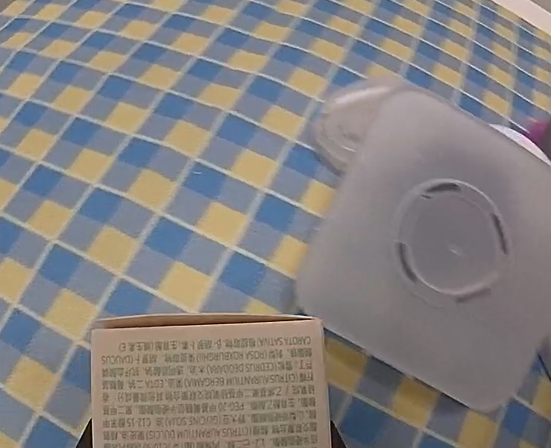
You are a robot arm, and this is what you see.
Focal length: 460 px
I'd like the distance from the camera to point (142,273).
1) 4.9 cm
2) 2.8 cm
3) 14.8 cm
4) 8.5 cm
Answer: 3) 14.8 cm
I'd like the distance from the camera to point (79,38).
1) 10.7 cm
2) 20.0 cm
3) 5.7 cm
4) 37.3 cm
Answer: 2) 20.0 cm
I'd like the distance from the camera to point (496,329).
1) 101.2 cm
2) 50.0 cm
3) 24.7 cm
4) 12.2 cm
Answer: 4) 12.2 cm
I'd like the distance from the camera to point (402,313).
1) 2.6 cm
2) 5.7 cm
3) 27.1 cm
4) 12.4 cm
Answer: 4) 12.4 cm
